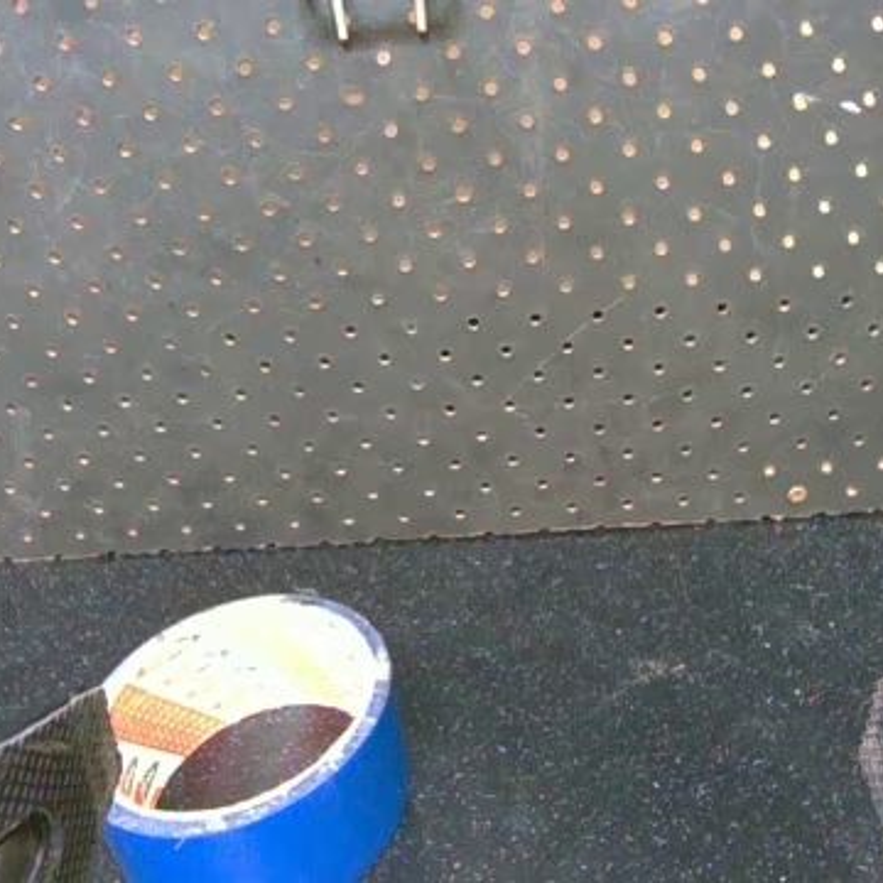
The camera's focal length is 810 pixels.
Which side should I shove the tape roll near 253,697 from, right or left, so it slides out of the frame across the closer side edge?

right

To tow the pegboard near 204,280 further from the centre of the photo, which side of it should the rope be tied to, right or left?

left

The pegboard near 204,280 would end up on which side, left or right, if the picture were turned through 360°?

left

